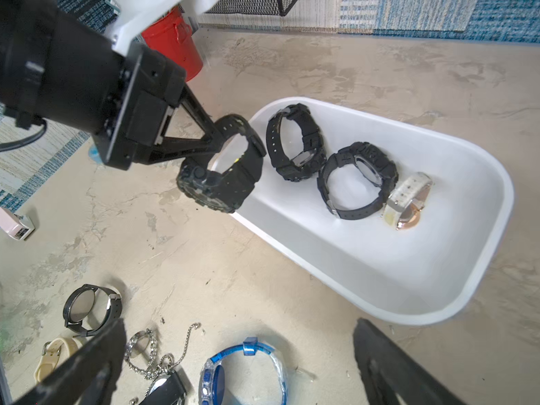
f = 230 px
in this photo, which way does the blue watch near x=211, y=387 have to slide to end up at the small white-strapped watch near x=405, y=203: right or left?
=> right
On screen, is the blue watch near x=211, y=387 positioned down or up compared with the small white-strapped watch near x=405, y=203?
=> down
